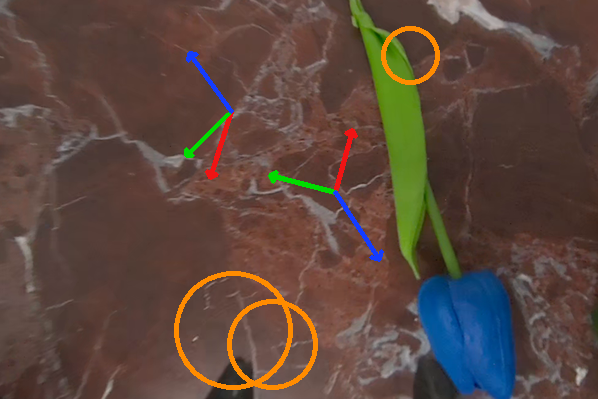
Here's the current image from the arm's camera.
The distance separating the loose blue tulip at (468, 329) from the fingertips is 3 inches.
